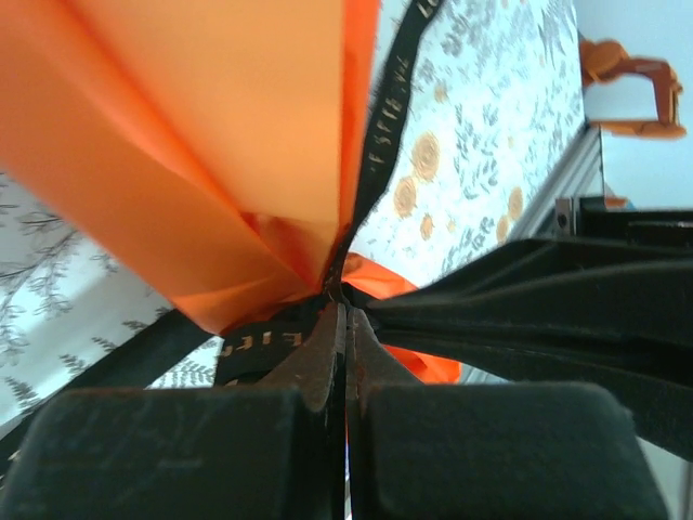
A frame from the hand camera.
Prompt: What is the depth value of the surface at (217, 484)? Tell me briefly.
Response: Along the camera's viewing axis, the surface at (217, 484) is 1.2 inches out.

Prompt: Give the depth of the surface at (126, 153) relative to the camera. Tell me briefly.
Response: Relative to the camera, the surface at (126, 153) sits at a depth of 4.9 inches.

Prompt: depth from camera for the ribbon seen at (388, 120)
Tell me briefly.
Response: Relative to the camera, the ribbon seen at (388, 120) sits at a depth of 11.1 inches.

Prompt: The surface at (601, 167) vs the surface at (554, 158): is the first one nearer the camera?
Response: No.

